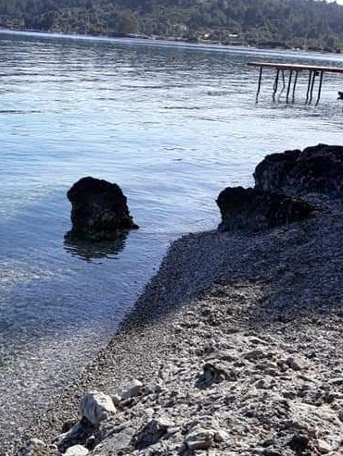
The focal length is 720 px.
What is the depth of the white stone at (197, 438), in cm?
388.7
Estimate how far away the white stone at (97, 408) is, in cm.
554.7
